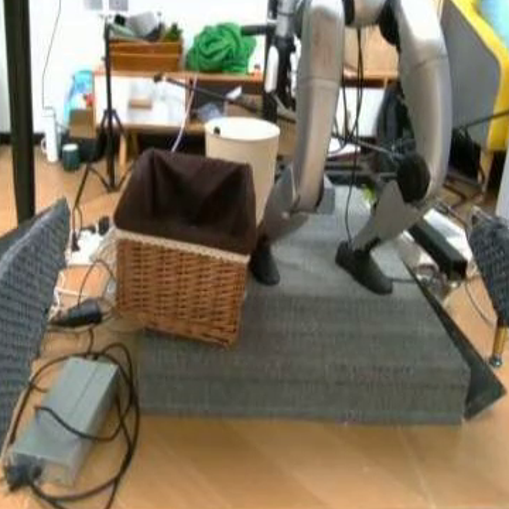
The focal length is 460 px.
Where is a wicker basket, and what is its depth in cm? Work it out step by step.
Position in the image: (188, 241)
Endpoints: (113, 232), (249, 257)
Apparent size = √((249 - 113)² + (257 - 232)²) = 138 px
Real size ≈ 30.5 cm
Distance from the camera = focal length · real size / apparent size = 460 · 30.5 / 138 = 101.7 cm
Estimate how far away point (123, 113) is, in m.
2.35
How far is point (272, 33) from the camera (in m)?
1.19
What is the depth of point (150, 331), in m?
1.11
